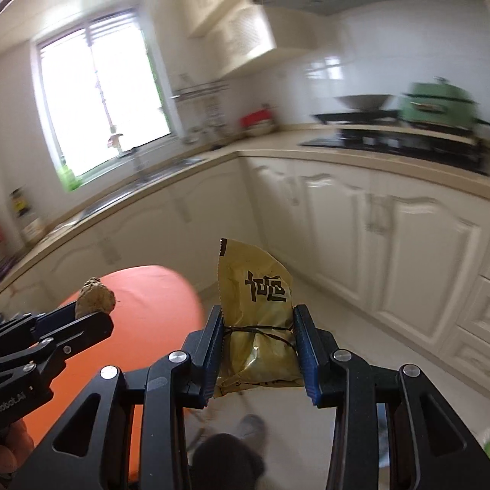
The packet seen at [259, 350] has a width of 3 centimeters.
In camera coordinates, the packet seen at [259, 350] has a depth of 10 centimeters.
